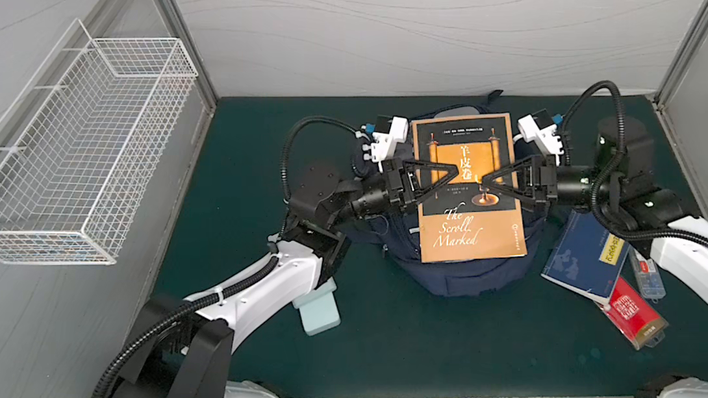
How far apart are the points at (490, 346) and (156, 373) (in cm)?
56.2
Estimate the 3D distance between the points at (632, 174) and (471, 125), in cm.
22.9
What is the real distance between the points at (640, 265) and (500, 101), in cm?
53.3
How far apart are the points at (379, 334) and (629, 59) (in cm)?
87.2
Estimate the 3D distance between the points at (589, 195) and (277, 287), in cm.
41.9
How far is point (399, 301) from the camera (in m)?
0.913
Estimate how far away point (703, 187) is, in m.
1.132
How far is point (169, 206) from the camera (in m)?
1.081
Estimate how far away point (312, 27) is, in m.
1.099
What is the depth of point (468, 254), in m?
0.656
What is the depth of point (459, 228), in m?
0.663
